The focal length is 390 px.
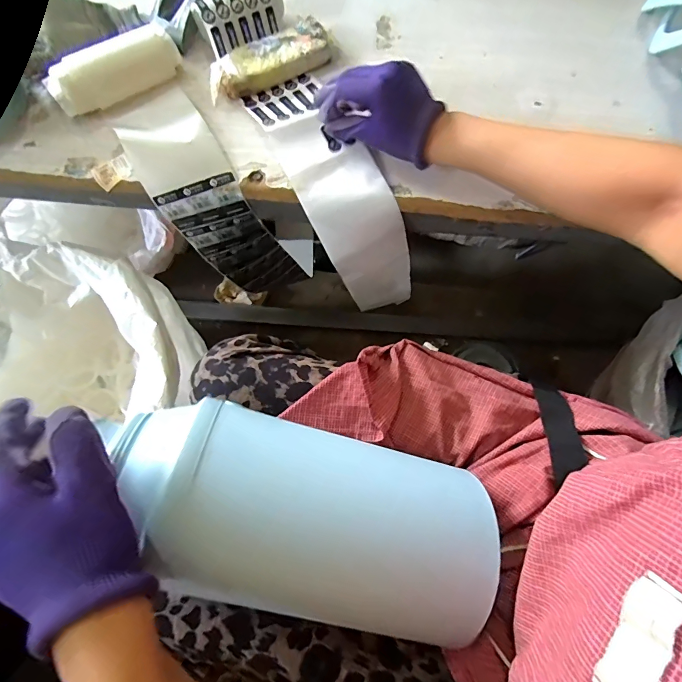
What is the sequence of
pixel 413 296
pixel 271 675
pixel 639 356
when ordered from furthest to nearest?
pixel 413 296 → pixel 639 356 → pixel 271 675

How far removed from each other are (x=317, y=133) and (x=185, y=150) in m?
0.150

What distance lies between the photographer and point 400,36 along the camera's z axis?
505mm

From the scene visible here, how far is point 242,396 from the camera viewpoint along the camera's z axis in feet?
1.323

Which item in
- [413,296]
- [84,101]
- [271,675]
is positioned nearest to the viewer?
[271,675]

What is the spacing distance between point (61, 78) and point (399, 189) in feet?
1.298

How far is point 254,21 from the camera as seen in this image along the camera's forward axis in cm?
47.8

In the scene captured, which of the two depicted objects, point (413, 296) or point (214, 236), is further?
point (413, 296)

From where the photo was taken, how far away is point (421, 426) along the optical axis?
0.424 m

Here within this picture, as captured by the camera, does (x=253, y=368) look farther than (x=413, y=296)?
No

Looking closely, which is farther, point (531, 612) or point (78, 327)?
point (78, 327)

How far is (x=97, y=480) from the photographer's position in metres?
0.242

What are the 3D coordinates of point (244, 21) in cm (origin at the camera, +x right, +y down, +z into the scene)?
(-11.7, -38.8, 47.4)

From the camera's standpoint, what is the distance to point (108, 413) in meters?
0.595

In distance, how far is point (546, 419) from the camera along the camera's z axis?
1.361 ft

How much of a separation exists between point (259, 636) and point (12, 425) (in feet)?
0.891

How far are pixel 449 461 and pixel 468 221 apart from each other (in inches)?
10.85

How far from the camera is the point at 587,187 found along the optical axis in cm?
35.8

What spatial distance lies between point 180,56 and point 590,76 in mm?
514

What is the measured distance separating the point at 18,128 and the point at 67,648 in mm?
551

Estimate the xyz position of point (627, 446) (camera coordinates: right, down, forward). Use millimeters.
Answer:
(279, 102, 381)

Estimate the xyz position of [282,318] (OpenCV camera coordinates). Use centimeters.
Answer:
(-13.2, -5.0, 87.2)

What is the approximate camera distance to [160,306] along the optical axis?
528mm
